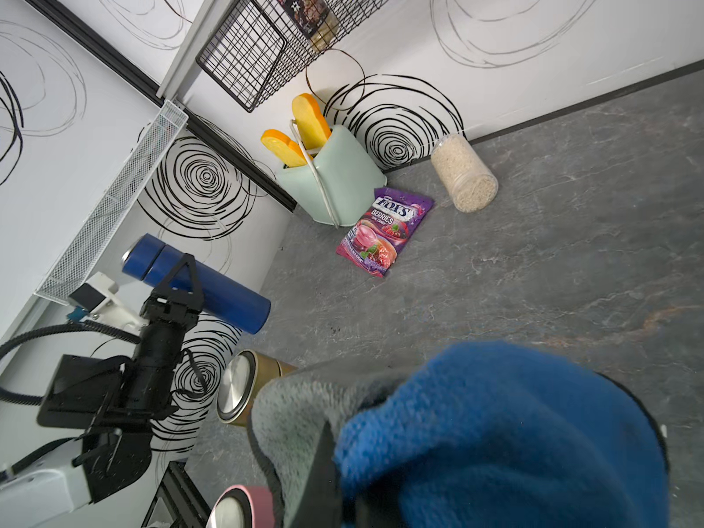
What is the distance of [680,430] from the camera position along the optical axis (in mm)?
241

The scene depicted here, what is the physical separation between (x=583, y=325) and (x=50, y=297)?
80.8 cm

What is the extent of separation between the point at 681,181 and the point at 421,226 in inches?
12.08

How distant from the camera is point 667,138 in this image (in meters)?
0.340

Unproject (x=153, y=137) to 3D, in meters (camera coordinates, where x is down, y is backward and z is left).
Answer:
(-0.265, -0.655, 0.448)

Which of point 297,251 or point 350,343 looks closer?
point 350,343

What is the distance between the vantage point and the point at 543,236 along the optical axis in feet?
1.250

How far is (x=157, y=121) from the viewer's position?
2.179ft

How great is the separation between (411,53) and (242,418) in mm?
534

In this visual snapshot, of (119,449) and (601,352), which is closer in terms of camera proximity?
(601,352)

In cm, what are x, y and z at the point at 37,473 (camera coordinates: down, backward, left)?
(20.9, -31.0, 33.7)

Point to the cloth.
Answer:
(504, 434)

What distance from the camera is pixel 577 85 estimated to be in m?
0.439

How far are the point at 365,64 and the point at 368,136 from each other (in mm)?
149

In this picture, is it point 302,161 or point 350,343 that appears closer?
point 350,343

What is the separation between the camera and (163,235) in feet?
2.373

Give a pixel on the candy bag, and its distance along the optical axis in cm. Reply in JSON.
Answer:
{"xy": [383, 233], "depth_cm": 53.3}

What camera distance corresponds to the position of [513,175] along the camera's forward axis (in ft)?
1.475

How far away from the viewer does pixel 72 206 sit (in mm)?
606
